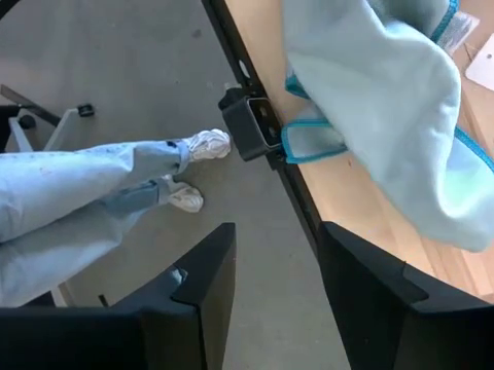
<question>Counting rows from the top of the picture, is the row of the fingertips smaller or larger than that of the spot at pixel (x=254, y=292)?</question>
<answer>Smaller.</answer>
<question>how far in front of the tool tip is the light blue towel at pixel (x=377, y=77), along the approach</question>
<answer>About 150 mm.</answer>
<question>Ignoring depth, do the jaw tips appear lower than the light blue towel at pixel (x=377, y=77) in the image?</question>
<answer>Yes.</answer>
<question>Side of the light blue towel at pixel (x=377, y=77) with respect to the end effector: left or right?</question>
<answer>Right.</answer>
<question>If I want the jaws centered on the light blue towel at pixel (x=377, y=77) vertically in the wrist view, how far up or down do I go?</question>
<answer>43 mm up.</answer>
